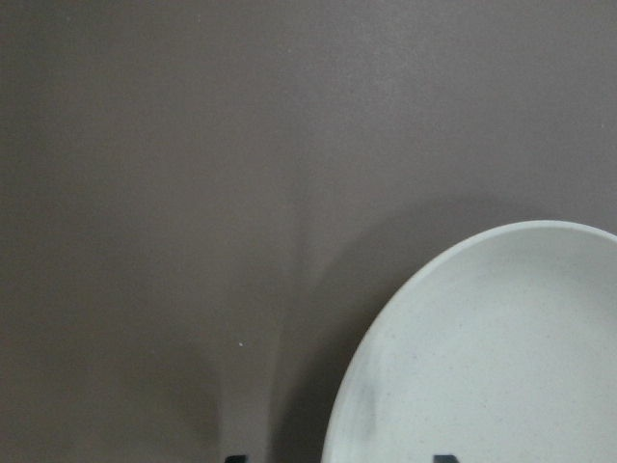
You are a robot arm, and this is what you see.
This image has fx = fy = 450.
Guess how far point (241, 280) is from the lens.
~7 inches
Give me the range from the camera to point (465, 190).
~8 inches
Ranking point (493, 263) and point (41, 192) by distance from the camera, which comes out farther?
point (493, 263)
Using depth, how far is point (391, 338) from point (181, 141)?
~4 inches
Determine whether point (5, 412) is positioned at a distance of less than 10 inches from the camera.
yes
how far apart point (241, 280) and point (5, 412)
~4 inches
